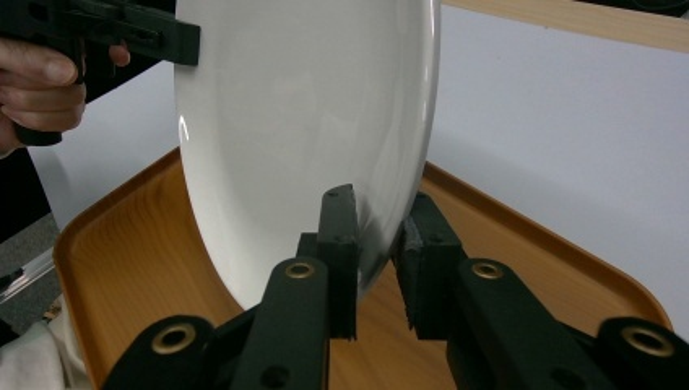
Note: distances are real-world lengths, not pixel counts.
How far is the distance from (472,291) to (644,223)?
0.753 feet

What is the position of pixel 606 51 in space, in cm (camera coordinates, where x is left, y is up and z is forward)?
(-24.6, 13.4, 32.7)

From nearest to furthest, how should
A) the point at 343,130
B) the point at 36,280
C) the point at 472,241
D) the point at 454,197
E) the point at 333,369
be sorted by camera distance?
the point at 343,130 → the point at 333,369 → the point at 472,241 → the point at 454,197 → the point at 36,280

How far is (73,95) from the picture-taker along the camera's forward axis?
0.784 ft

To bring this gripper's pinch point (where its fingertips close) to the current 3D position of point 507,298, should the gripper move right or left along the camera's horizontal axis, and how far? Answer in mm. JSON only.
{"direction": "right", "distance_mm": 20}

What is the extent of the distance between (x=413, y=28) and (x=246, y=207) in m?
0.132

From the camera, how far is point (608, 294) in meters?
0.198

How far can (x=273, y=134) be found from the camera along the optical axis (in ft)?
0.568

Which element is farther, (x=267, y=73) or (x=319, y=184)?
(x=267, y=73)

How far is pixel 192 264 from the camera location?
27.1 centimetres

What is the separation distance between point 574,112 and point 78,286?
0.428 meters

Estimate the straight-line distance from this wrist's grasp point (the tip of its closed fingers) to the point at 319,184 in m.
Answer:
0.035

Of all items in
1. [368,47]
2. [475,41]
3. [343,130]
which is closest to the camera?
[368,47]

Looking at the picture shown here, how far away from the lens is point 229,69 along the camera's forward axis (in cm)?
19.8

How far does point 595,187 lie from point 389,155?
225mm

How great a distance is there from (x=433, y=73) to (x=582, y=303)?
192 mm

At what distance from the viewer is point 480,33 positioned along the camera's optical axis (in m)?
0.388

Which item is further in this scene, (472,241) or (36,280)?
(36,280)

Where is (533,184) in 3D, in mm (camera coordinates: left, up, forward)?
(-138, 7, 256)

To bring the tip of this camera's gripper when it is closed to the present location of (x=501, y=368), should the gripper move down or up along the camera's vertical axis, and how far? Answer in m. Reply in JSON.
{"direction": "down", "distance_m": 0.019}

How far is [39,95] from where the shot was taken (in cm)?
22.8

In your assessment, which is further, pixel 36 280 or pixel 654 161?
pixel 36 280

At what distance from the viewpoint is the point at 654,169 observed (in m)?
0.243

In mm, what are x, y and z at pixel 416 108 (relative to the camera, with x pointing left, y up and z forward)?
(-16, 19, 76)

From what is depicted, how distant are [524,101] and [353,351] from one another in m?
0.254

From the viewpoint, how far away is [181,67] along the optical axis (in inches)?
8.75

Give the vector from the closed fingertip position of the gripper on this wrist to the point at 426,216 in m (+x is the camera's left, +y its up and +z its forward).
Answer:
(-0.011, 0.001, -0.027)
